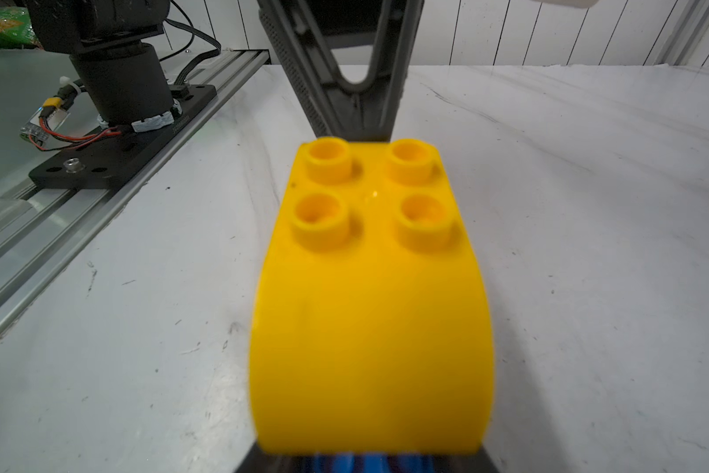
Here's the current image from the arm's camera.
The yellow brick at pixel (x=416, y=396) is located 0.06 m from the end effector's fingertips.
